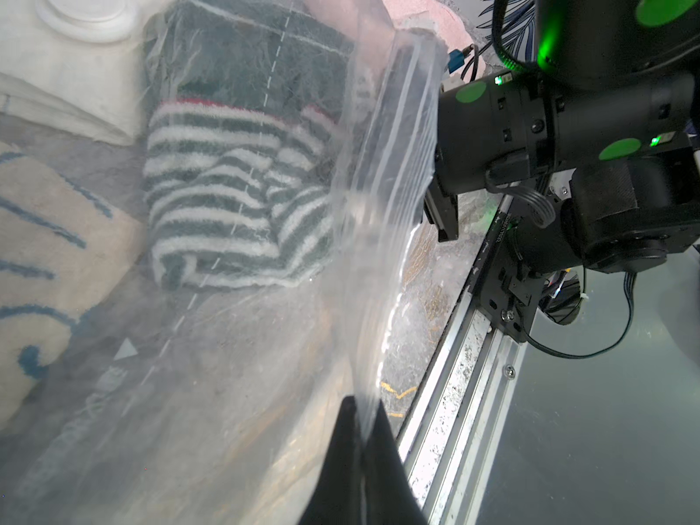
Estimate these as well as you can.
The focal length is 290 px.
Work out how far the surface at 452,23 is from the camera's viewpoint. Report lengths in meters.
0.375 m from the camera.

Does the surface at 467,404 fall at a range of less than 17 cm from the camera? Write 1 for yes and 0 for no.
0

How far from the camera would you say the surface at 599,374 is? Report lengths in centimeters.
Roughly 32.8 cm.

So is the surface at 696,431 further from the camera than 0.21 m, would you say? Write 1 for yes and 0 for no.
1

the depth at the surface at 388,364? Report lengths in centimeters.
It's roughly 24.6 cm from the lens.

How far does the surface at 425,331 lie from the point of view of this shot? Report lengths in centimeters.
Looks like 26.5 cm.

